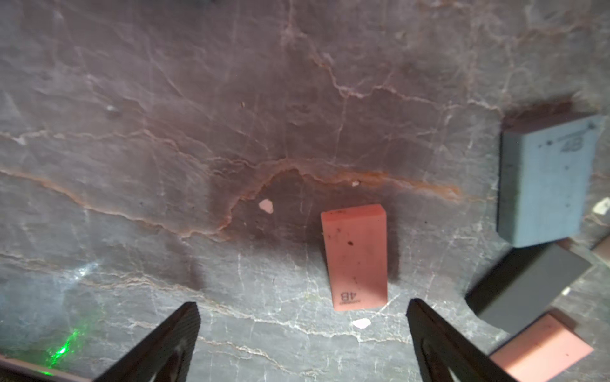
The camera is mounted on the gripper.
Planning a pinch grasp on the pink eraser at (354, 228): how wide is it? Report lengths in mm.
About 24 millimeters
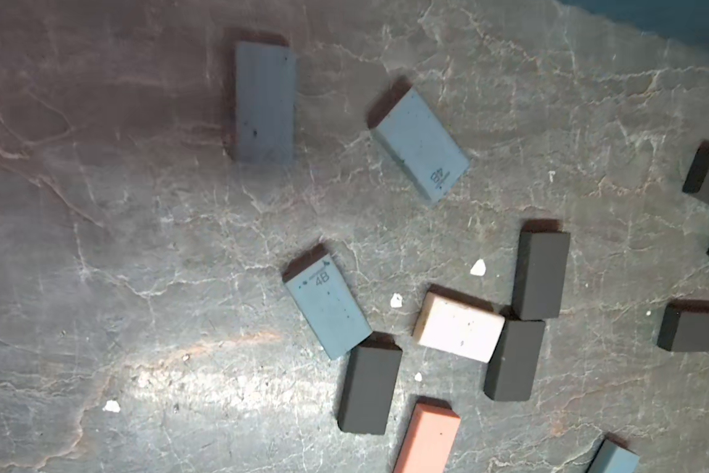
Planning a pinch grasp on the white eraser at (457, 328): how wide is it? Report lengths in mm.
About 25 millimeters
